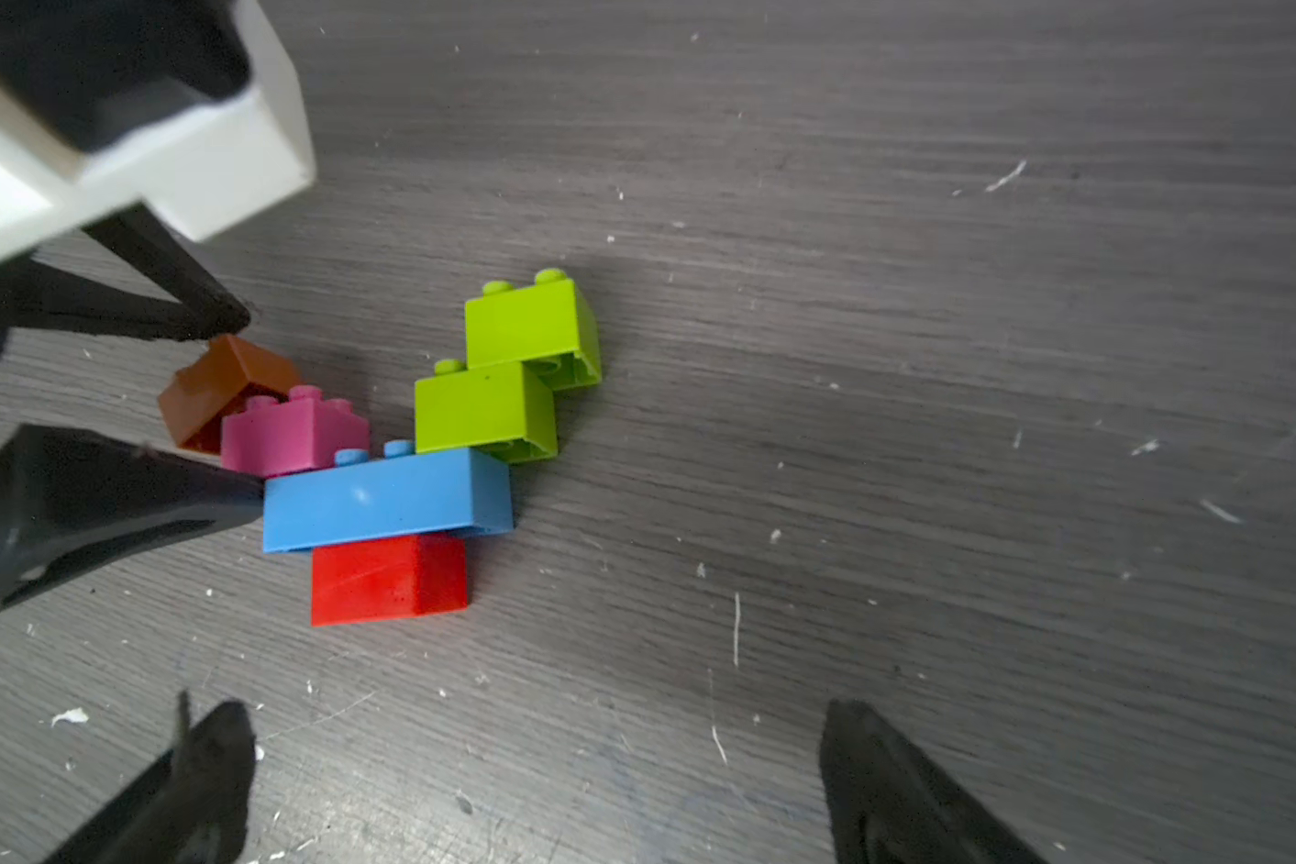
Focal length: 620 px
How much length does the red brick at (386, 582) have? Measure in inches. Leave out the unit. 1.6
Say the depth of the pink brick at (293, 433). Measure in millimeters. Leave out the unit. 178
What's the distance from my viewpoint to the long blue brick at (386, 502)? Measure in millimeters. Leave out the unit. 163
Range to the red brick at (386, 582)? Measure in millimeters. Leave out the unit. 162
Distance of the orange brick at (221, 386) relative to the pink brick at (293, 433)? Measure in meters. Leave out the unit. 0.029
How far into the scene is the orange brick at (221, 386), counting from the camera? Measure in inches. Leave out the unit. 7.3
